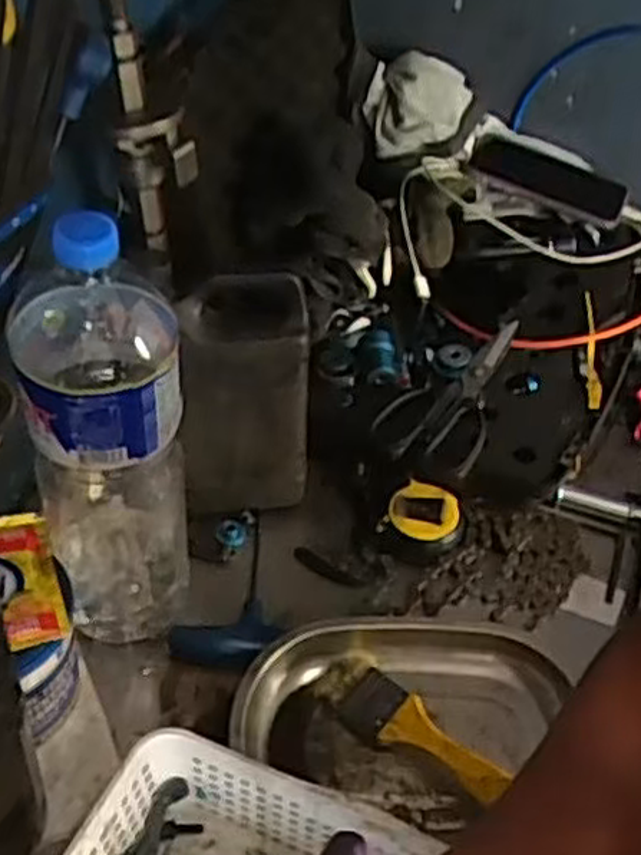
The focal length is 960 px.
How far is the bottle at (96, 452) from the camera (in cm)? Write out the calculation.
Opposite edges: (85, 210), (110, 643)
Real size ~ 25.7 cm
Apparent size = sqrt((110 - 85)**2 + (643 - 210)**2) = 434 px
Depth = focal length * real size / apparent size = 960 * 25.7 / 434 = 56.8 cm
